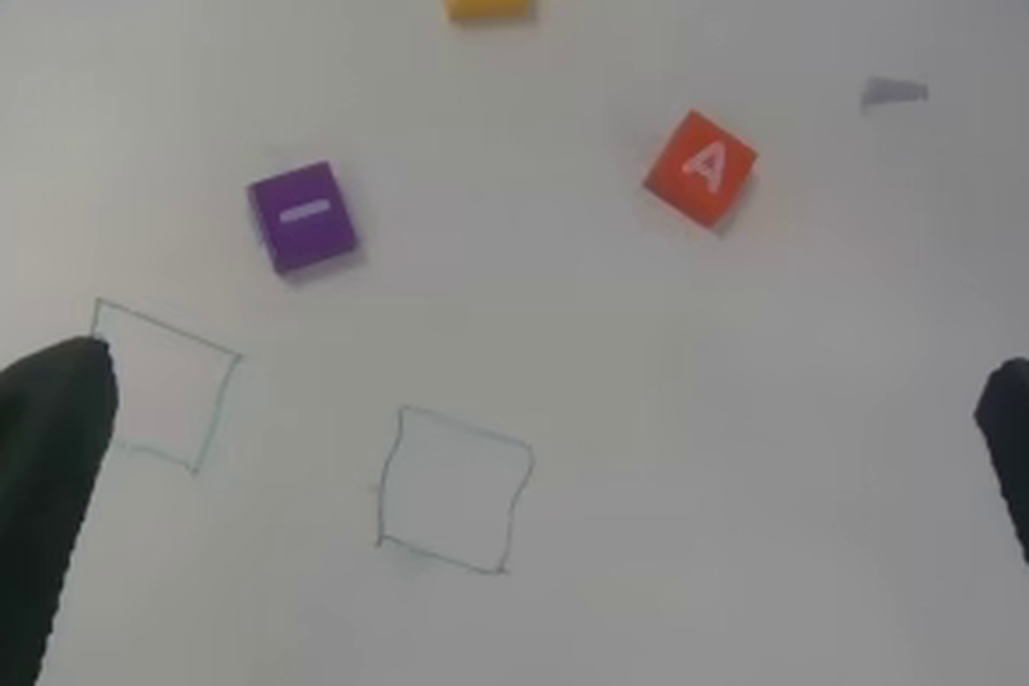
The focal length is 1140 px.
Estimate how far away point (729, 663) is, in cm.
41.0
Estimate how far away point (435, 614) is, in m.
0.40
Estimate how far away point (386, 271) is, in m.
0.41
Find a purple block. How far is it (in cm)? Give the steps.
Position in the image: (299, 201)
Edge pixels: (287, 171), (319, 260)
Size in the image = √((319 - 287)² + (260 - 171)²) = 95 px
Physical size ≈ 3.3 cm
Distance = focal length · physical size / size in the image = 1140 · 3.3 / 95 = 39.6 cm
